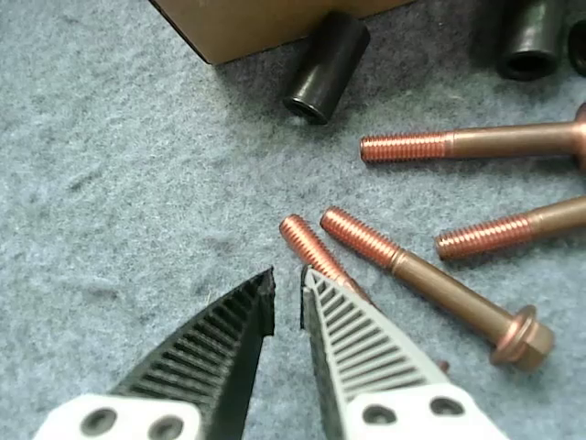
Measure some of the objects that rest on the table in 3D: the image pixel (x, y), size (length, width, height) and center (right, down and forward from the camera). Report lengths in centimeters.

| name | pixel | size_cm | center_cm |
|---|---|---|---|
| copper flanged bolt | [520, 340] | [7.4, 1.8, 1.6] | [4.2, 1.6, 12.8] |
| black metal cylinder | [336, 48] | [3.5, 1.8, 1.6] | [1.3, -5.2, 14.5] |

